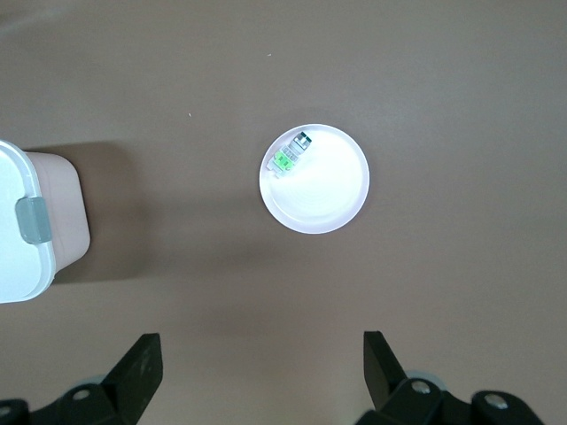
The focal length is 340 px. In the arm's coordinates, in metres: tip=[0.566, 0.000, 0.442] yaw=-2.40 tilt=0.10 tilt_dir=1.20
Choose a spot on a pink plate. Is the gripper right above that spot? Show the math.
Pink plate: pixel (329, 198)
Where the gripper would land: (299, 207)
Gap right in the image: about 0.050 m
Gap up in the image: about 0.015 m
Image right, in the arm's axes = (cos(yaw), sin(yaw)) = (cos(-2.40), sin(-2.40)) = (-0.737, -0.675)
Image up, in the arm's axes = (-sin(yaw), cos(yaw)) = (0.675, -0.737)
Move = gap right * image right + gap up * image up = 0.050 * (-0.737, -0.675) + 0.015 * (0.675, -0.737) = (-0.027, -0.045) m
New position = tip + move = (0.566, 0.000) + (-0.027, -0.045) = (0.539, -0.045) m
Length of the move = sqrt((-0.027)^2 + (-0.045)^2) = 0.052 m
Lined up (within 0.02 m)? 0.052 >= 0.02, so no
